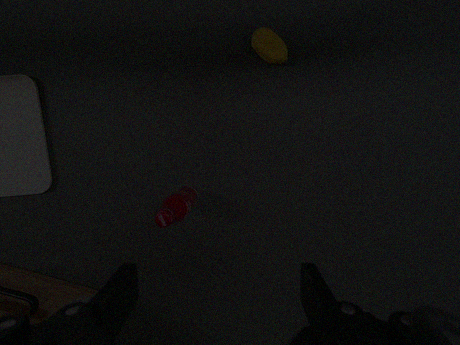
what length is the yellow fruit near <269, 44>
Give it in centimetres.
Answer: 8.2 cm
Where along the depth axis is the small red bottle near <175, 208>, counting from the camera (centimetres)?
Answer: 49.1 cm
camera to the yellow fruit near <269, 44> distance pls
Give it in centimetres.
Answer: 53.3 cm
